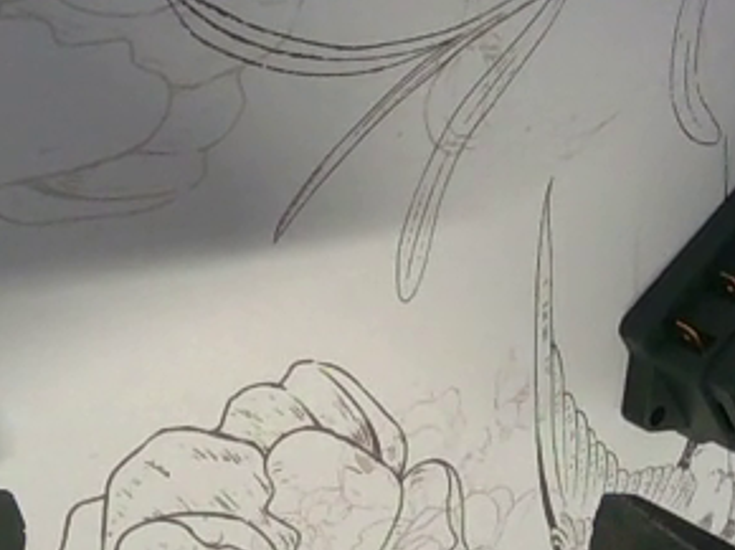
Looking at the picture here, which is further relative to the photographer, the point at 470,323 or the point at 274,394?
the point at 470,323

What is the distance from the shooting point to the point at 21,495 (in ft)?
0.529

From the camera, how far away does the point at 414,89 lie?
18.0 cm

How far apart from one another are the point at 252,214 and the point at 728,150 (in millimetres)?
124

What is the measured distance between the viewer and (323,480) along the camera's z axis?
0.200 metres

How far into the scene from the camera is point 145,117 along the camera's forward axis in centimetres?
15.3

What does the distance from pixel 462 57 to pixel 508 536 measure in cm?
11.9

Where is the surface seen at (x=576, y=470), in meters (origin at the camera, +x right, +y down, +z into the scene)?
(0.052, 0.049, 0.248)

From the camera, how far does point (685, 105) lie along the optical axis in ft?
0.732

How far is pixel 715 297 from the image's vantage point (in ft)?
0.761

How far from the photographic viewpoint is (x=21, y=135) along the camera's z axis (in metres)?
0.143

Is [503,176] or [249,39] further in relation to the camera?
[503,176]

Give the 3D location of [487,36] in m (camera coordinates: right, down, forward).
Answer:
(0.021, -0.042, 0.186)

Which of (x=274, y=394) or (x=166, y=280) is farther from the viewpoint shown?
(x=274, y=394)

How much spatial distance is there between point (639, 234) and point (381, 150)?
0.255 feet

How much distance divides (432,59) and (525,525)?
0.400 feet

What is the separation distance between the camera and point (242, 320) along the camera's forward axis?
0.175 metres

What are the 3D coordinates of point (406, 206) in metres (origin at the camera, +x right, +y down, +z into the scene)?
(0.007, -0.012, 0.188)

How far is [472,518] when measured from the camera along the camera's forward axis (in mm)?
232

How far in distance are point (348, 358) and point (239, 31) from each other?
6.6cm

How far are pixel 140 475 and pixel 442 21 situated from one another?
0.096 meters

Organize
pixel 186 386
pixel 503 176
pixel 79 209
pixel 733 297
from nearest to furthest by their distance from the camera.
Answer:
1. pixel 79 209
2. pixel 186 386
3. pixel 503 176
4. pixel 733 297

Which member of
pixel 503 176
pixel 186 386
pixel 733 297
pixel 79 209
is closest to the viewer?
pixel 79 209
